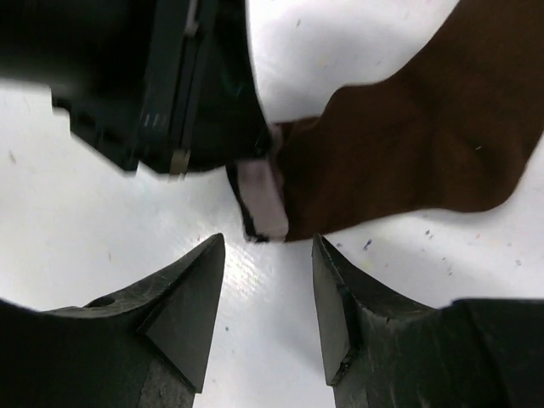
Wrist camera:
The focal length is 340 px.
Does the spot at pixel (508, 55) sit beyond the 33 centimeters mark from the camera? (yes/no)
No

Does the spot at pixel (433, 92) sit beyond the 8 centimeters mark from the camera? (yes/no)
Yes

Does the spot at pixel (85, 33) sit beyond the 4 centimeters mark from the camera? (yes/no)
Yes

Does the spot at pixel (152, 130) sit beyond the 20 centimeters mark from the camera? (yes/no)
No

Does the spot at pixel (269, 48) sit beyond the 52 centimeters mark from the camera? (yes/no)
No

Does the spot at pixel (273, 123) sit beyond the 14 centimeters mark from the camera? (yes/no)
Yes

